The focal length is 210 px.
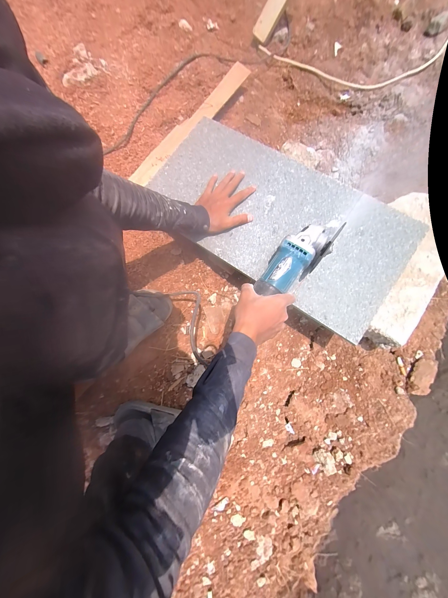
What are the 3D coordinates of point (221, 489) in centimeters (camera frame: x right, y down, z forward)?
(-0.5, 42.1, 47.6)

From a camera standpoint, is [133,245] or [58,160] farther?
[133,245]

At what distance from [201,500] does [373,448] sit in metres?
0.498

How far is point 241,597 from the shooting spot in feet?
1.401

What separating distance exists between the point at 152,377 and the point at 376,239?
59.5 centimetres

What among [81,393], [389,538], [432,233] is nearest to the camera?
[432,233]

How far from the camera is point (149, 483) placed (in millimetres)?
204

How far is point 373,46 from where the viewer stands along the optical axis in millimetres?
731

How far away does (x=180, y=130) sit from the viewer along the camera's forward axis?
56.9 centimetres

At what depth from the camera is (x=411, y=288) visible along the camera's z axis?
43.0cm

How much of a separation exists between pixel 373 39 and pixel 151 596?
4.437 feet

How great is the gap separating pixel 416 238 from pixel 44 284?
59.7 centimetres

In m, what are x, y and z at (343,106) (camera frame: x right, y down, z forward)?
(0.394, -0.637, 0.710)

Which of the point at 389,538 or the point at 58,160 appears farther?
the point at 389,538

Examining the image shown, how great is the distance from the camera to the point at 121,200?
11.69 inches

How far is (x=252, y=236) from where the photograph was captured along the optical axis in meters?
0.478

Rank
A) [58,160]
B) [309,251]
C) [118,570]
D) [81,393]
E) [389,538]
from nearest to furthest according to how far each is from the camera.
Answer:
[58,160] → [118,570] → [309,251] → [81,393] → [389,538]

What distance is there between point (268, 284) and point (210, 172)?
1.088ft

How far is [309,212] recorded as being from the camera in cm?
47.6

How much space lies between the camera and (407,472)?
1041 millimetres

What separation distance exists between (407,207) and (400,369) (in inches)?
14.63

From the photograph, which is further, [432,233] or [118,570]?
[432,233]

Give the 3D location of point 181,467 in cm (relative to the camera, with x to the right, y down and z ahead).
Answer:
(-4.1, 16.0, 20.4)
